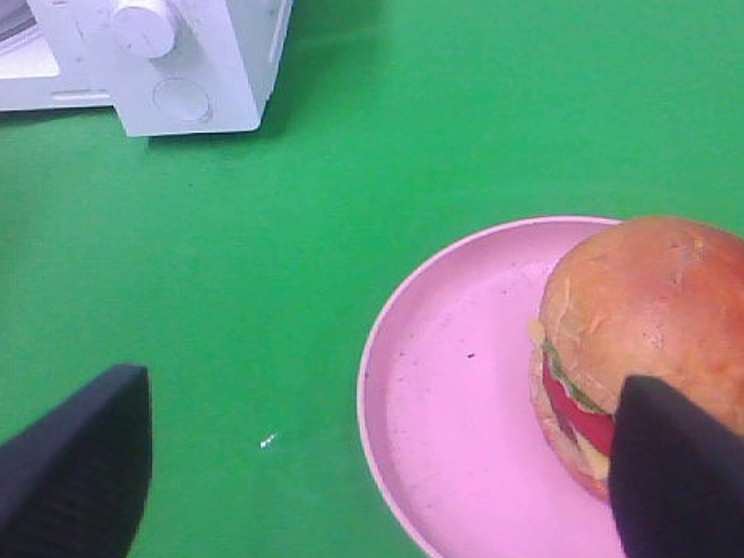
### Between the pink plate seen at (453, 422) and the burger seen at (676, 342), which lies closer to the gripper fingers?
the burger

